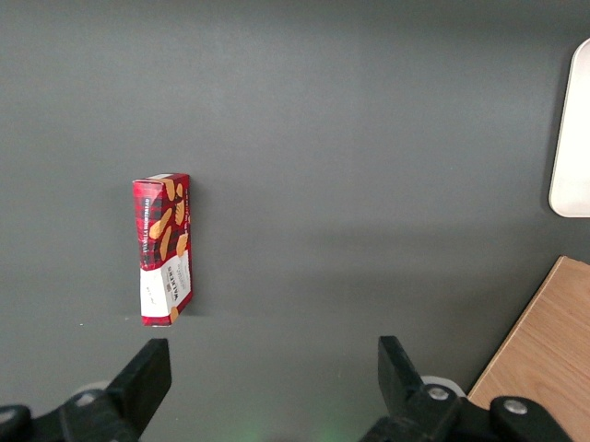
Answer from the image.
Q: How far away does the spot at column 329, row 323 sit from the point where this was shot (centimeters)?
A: 59.4 centimeters.
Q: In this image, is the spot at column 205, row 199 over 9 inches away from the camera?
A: Yep.
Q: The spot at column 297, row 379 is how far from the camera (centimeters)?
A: 62.1 centimeters.
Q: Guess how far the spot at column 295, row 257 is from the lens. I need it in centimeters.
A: 56.5 centimeters.
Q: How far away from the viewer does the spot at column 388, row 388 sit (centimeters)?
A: 12.4 centimeters.
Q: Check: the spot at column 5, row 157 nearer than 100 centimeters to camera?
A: Yep.
